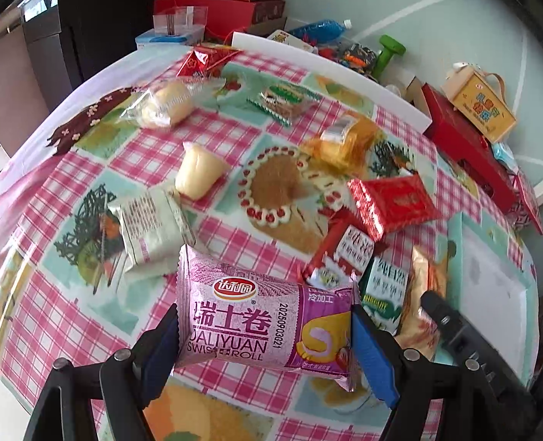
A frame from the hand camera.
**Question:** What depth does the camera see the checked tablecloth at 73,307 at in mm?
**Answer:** 131

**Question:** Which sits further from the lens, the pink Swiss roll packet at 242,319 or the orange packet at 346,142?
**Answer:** orange packet

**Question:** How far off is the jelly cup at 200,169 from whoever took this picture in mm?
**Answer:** 178

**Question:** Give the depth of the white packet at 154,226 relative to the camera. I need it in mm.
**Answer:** 162

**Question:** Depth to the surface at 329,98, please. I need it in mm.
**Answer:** 312

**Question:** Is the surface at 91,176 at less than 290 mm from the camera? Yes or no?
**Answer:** yes

